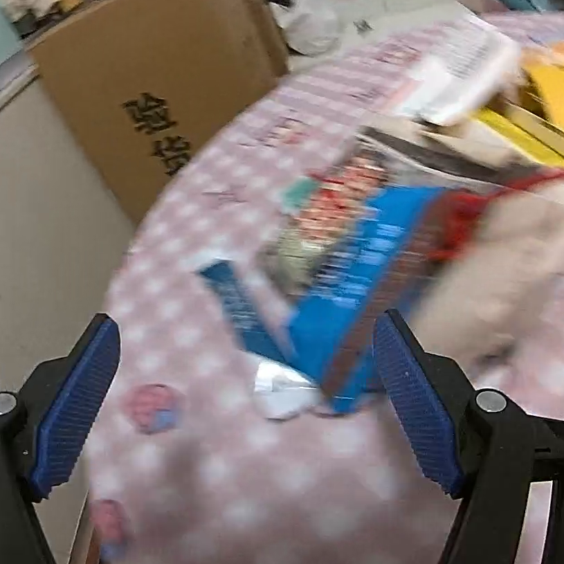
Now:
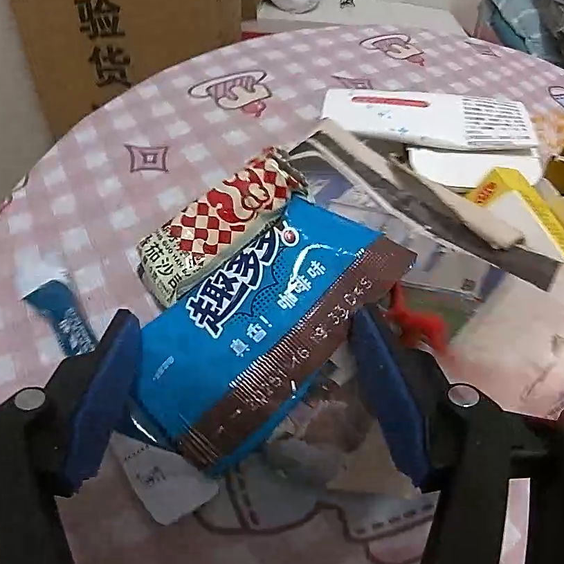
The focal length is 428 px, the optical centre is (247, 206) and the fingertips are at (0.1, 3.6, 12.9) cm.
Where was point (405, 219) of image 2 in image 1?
[435, 172]
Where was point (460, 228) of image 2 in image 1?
[470, 164]
